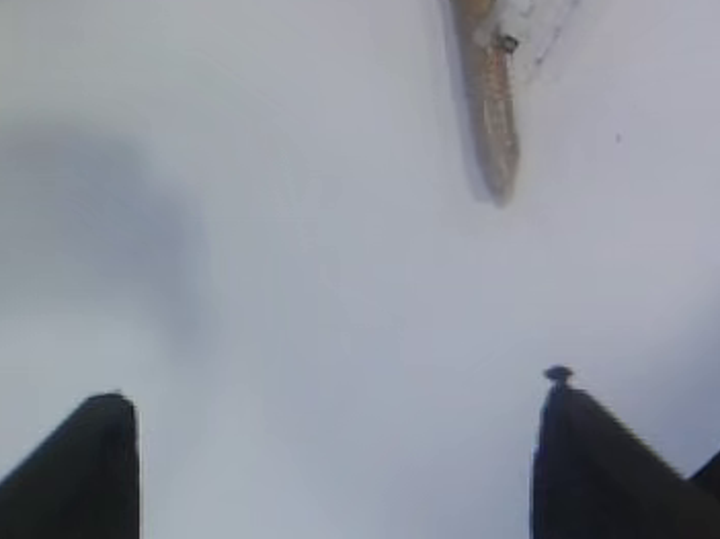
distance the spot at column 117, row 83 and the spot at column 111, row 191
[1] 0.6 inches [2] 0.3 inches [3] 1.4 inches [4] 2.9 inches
[3] 1.4 inches
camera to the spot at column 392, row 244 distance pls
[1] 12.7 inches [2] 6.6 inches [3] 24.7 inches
[1] 12.7 inches
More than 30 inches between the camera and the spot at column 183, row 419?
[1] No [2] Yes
[1] No
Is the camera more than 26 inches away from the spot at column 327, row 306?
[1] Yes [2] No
[2] No
